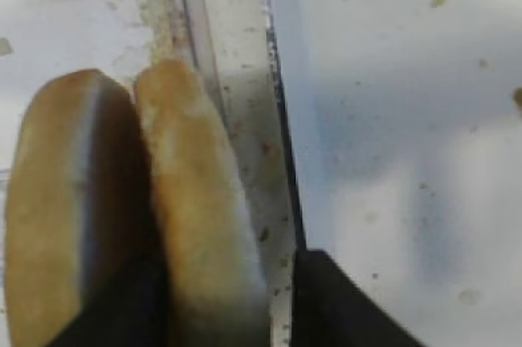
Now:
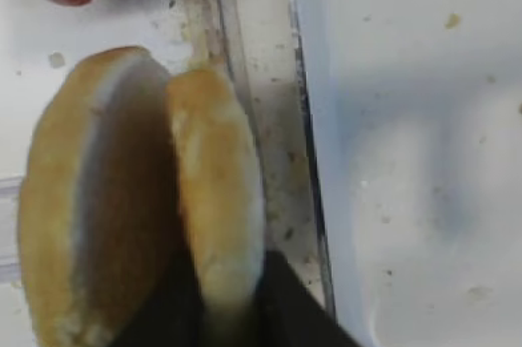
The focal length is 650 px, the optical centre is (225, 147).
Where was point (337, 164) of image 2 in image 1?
[315, 158]
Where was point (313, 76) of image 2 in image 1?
[287, 62]
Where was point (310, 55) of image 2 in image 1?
[284, 38]
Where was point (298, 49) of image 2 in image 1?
[270, 30]
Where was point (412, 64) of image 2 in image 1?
[395, 47]
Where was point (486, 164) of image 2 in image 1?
[476, 156]
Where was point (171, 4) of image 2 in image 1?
out of view
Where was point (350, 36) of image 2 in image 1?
[328, 17]
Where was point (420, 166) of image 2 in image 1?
[404, 160]
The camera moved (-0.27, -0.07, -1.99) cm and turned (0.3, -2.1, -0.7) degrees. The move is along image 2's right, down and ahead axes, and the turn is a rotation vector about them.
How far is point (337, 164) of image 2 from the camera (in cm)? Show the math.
Match in image 1: (315, 158)
Lens distortion: small
Without the rotation = (315, 158) rotated by (-0.3, 2.1, 0.7) degrees = (339, 163)
Disparity in x = 339 - 337 = 2 px, too small to triangulate
Depth ≈ 21.1 cm
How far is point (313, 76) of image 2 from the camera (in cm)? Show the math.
Match in image 1: (287, 62)
Lens distortion: small
Without the rotation = (287, 62) rotated by (-0.3, 2.1, 0.7) degrees = (312, 66)
Disparity in y = 66 - 76 = -10 px
Pixels from centre = 66 - 147 = -81 px
Depth = (focal length × move down - pixels from centre × move ahead) / disparity = (650 × (-0.07) - (-81) × (-1.99)) / (-10) = (-45.5 - 161.19) / (-10) = -206.69 / (-10) = 20.7 cm
